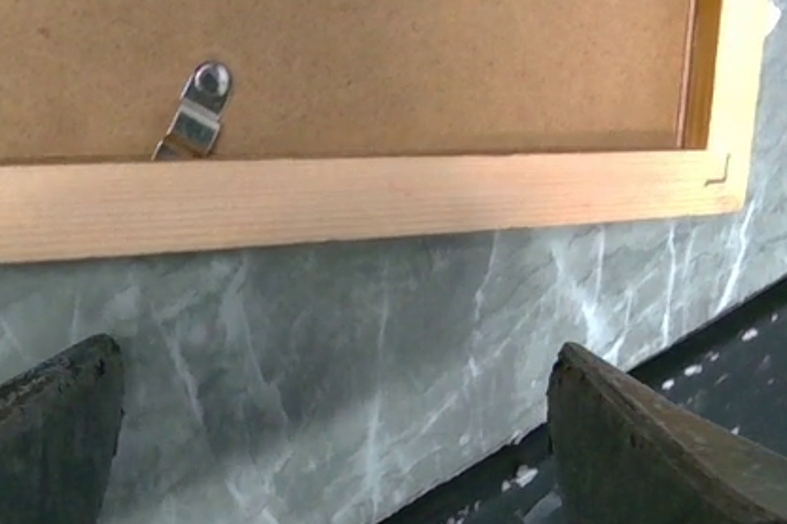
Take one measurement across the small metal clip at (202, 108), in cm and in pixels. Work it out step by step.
Physical span ≈ 1.7 cm
Edge pixels: (182, 154), (223, 64)
Apparent span = √((223 − 182)² + (154 − 64)²) = 99 px
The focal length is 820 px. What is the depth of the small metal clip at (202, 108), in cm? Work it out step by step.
Depth = focal length × physical span / apparent span = 820 × 1.7 / 99 = 14.1 cm
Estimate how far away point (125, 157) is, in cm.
13.7
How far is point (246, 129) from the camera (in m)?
0.14
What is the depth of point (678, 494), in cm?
8.7
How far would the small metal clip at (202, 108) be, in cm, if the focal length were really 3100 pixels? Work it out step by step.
Depth = focal length × physical span / apparent span = 3100 × 1.7 / 99 = 53.2 cm
